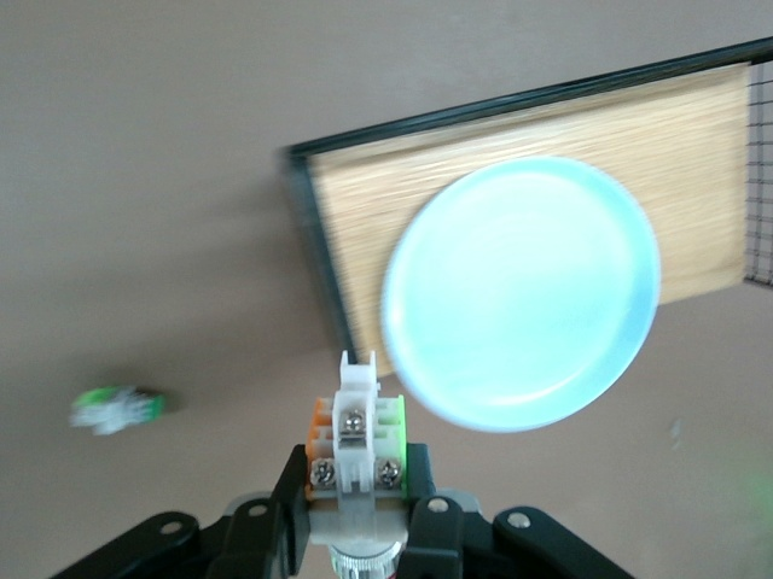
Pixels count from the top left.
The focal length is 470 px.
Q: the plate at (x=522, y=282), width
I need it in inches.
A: 7.3 in
